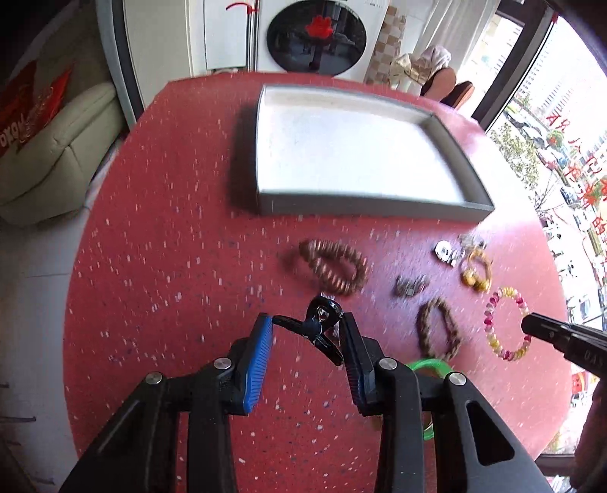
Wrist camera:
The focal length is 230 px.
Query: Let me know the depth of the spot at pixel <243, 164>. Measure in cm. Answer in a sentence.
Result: The depth is 23.1 centimetres.
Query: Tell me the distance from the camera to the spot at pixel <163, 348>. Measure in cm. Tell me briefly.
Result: About 14.9 centimetres from the camera.
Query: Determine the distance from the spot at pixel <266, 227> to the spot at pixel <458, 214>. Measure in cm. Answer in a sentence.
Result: The distance is about 21.6 centimetres.
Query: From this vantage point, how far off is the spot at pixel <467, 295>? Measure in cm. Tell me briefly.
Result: 20.5 centimetres or so.
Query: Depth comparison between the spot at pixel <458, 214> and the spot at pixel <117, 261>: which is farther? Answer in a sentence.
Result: The spot at pixel <458, 214> sits farther back.
